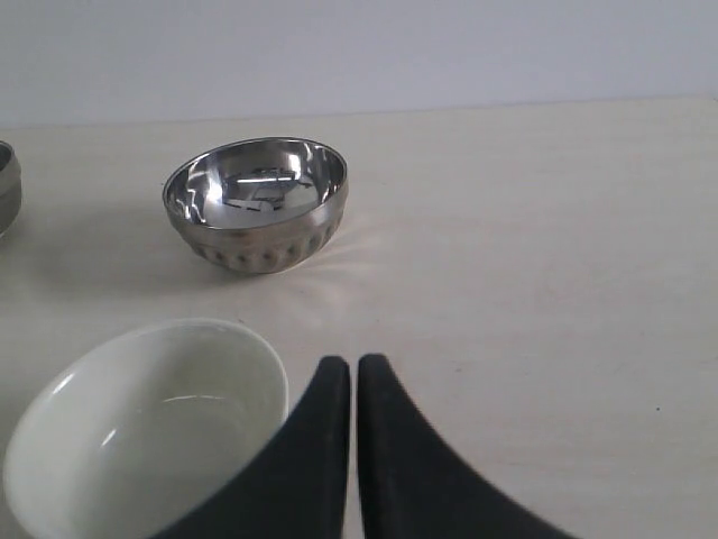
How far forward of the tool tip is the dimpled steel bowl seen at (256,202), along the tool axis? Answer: 12.8 in
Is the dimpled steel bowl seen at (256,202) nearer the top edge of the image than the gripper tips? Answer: yes
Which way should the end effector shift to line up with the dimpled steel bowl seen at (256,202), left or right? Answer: left
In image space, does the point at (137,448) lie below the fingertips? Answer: yes
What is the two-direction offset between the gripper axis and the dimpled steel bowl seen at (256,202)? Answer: 3.0 in to the left, 1.9 in down
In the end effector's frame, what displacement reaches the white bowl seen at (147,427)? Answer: 4.5 in to the left, 5.1 in down, 6.1 in forward
